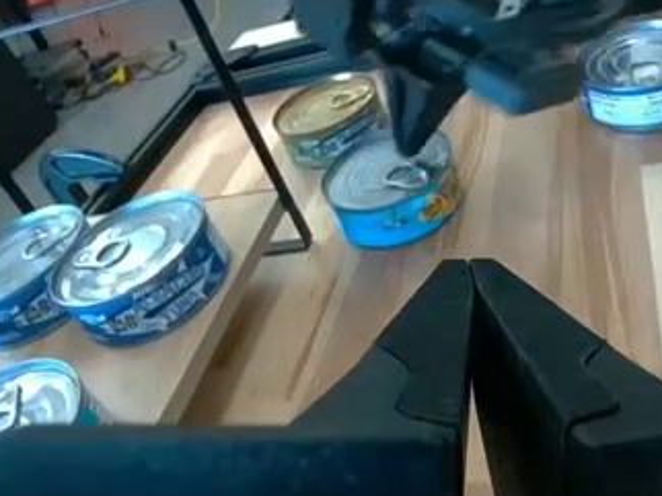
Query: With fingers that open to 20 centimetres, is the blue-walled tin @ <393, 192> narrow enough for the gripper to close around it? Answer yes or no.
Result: Yes.
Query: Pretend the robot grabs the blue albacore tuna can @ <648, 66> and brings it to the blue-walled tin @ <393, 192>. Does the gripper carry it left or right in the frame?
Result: left
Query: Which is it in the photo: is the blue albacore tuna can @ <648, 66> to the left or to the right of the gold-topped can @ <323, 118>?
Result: right
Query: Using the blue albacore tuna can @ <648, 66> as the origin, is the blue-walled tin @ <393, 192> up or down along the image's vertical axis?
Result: down
